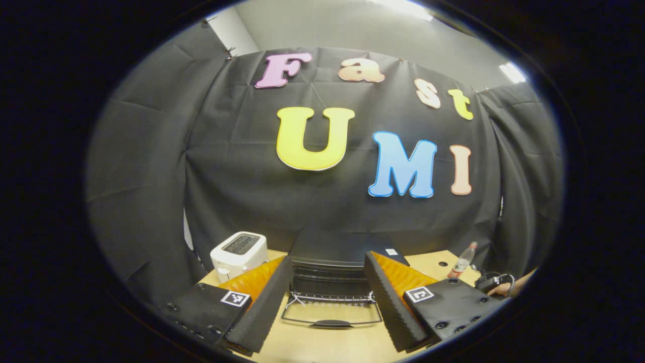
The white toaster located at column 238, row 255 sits 0.40 meters from the camera.
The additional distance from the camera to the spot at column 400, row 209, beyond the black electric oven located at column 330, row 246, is 0.21 meters.
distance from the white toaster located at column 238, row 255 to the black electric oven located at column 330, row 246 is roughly 0.29 meters
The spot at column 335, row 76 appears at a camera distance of 0.65 meters.
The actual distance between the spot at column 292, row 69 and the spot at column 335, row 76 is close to 0.25 meters.
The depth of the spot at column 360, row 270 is 0.37 meters.
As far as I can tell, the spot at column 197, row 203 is 0.66 meters from the camera.
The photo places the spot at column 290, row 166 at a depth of 0.67 meters.
